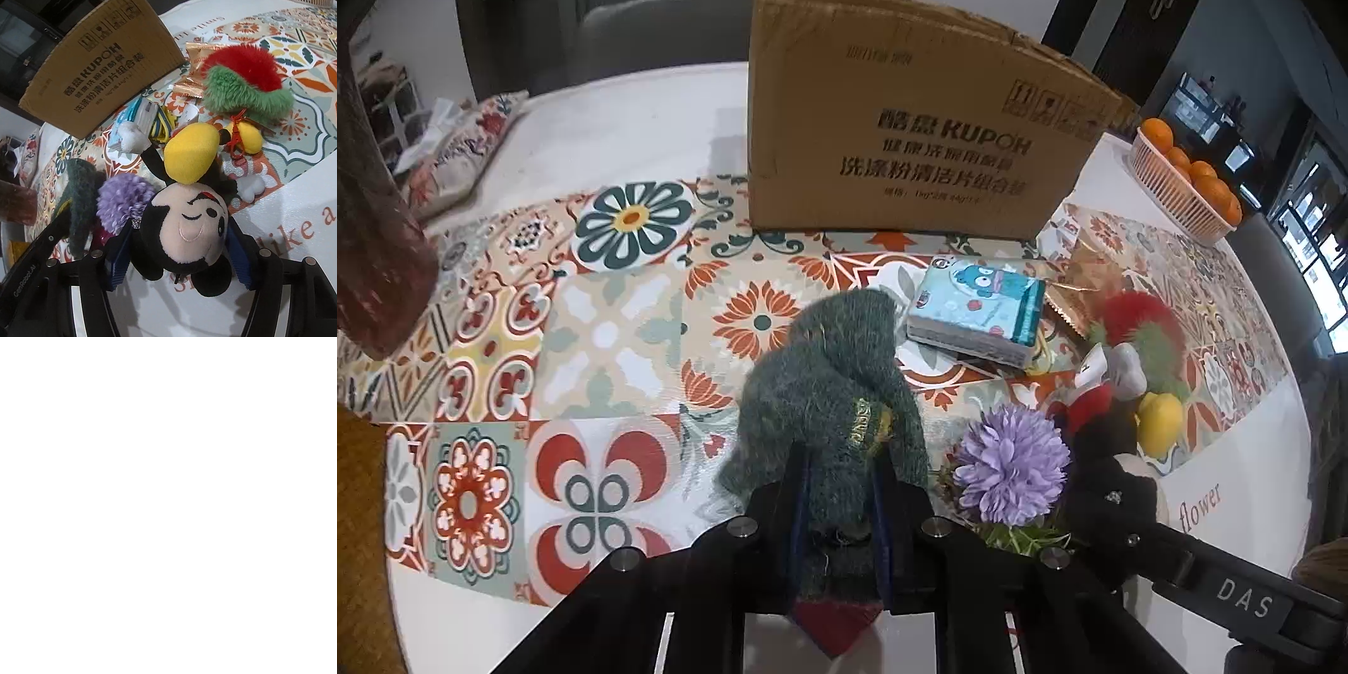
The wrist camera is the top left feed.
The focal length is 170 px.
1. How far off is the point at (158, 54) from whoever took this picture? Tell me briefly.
19 cm from the camera.
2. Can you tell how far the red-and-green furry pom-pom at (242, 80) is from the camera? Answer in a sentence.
It's about 10 cm away.
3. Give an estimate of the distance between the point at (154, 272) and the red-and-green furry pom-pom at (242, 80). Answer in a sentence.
My estimate is 15 cm.
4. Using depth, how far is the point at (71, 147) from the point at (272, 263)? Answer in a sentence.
It comes to 38 cm.
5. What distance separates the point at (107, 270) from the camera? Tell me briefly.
Estimated at 7 cm.
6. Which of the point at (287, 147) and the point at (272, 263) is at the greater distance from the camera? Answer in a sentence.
The point at (287, 147) is deeper.
